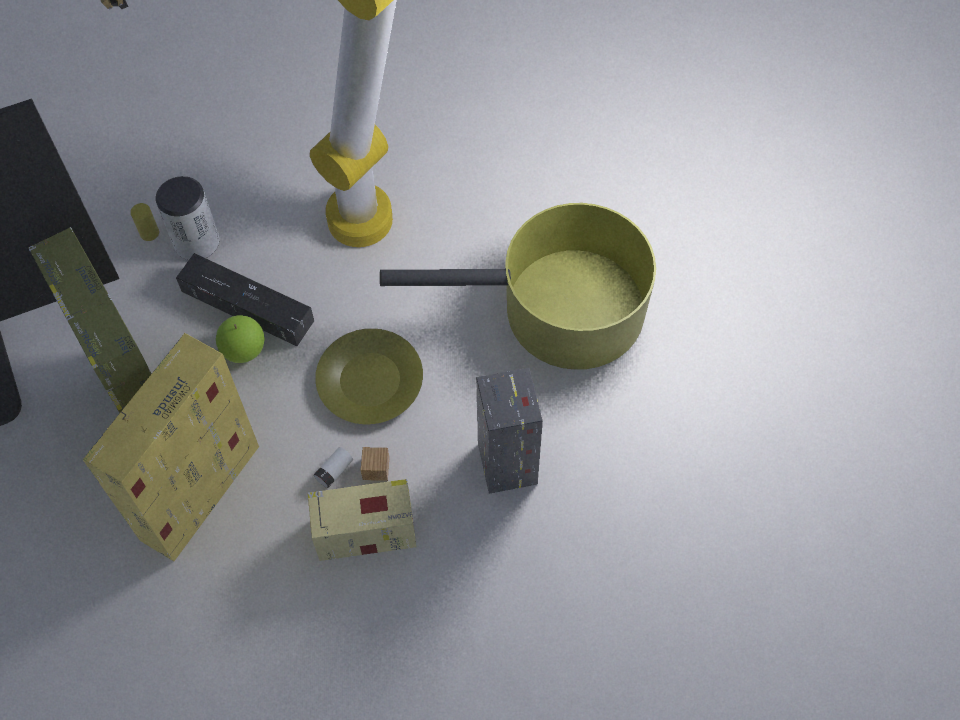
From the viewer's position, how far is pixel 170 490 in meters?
1.538

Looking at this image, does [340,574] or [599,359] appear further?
[599,359]

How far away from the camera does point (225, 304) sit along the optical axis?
1794 millimetres

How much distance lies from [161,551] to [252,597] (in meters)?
0.130

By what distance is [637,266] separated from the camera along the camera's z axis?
180.1 cm

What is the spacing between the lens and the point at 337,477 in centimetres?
169.0

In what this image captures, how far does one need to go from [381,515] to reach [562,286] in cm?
45.0

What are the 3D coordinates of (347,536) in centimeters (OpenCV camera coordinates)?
(-16.2, 21.6, 158.6)

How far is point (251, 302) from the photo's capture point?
1.781m

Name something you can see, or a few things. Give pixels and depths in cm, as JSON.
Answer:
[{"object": "box", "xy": [175, 447], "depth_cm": 149.5}]

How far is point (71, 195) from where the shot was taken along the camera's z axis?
1.538 metres

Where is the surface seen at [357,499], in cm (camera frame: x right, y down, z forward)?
(-15.1, 17.2, 159.8)

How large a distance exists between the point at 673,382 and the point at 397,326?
38.9 centimetres

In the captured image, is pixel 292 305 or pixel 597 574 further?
pixel 292 305

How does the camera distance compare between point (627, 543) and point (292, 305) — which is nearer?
point (627, 543)

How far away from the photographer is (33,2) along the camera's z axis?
209.3cm

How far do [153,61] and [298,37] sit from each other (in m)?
0.230

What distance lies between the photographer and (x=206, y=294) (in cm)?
179.7
